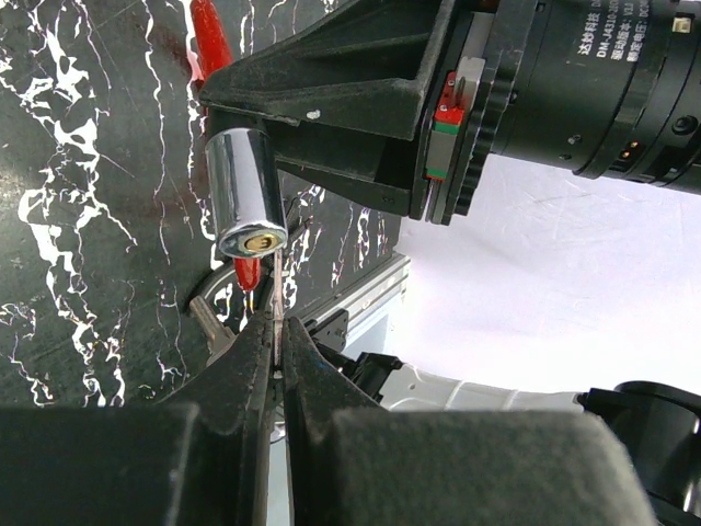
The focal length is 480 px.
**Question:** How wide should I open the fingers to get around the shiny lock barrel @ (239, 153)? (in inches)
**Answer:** Approximately 0.9 in.

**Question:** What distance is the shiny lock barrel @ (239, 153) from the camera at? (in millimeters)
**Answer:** Around 161 mm.

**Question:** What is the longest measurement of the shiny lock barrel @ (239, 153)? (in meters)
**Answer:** Probably 0.045 m.

